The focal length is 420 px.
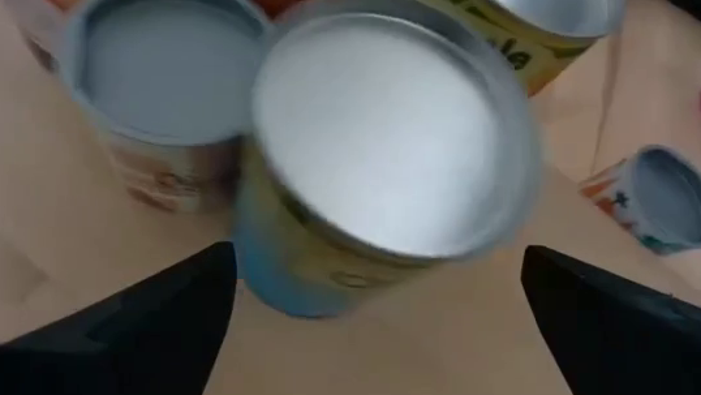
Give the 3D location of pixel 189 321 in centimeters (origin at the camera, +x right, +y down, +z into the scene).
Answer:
(-3.0, 2.3, 8.0)

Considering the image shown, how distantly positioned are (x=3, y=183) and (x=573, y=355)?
0.183m

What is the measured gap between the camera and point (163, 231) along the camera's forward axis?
15.7 centimetres

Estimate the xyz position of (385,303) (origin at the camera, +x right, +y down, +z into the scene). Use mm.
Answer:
(14, 43, 173)

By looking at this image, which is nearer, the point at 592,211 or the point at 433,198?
the point at 433,198

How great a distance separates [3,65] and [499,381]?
23.6 cm

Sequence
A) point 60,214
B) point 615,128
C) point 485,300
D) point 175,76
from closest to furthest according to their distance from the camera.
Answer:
1. point 175,76
2. point 60,214
3. point 485,300
4. point 615,128

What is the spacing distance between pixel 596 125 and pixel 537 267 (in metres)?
0.278

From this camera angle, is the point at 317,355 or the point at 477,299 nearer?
the point at 317,355

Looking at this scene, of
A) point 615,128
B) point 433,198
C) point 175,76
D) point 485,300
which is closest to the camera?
point 433,198

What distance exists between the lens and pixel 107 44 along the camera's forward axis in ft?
0.397

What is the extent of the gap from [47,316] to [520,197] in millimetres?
185

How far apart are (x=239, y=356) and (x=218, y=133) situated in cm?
8.1

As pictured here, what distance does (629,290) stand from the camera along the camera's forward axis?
0.259ft

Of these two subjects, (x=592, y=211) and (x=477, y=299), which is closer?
(x=477, y=299)

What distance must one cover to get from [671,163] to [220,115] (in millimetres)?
269

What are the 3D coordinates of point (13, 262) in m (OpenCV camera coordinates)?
(-0.140, 0.027, 0.174)

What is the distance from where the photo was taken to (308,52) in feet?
0.282

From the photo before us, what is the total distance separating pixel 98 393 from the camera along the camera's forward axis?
0.055 meters

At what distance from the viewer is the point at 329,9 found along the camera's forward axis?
9.1 centimetres

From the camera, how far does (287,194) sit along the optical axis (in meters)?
0.076

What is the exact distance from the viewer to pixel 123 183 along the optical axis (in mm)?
149

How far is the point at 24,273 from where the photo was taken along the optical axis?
0.569 feet
